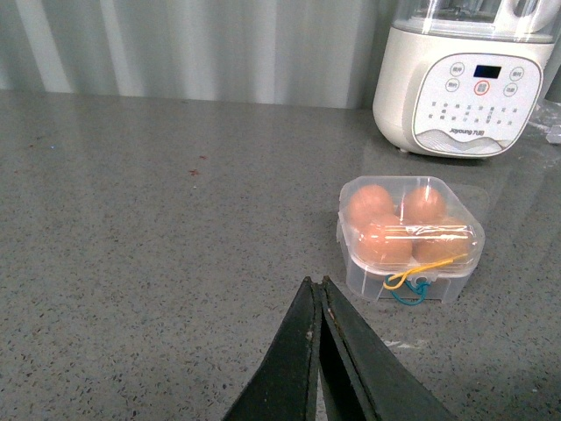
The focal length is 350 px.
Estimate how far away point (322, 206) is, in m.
0.39
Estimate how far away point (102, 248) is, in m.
0.31
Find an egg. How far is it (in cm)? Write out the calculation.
Pixel: (371, 201)
Edge pixels: (346, 213), (389, 195)
Size in the image = sqrt((389 - 346)^2 + (213 - 195)^2) = 47 px
True size: about 4.1 cm
Depth = focal length * true size / size in the image = 350 * 4.1 / 47 = 30.5 cm
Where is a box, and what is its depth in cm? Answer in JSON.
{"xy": [401, 225], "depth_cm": 24.7}
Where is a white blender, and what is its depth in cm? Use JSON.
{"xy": [460, 79], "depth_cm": 43.0}
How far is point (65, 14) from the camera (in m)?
0.65
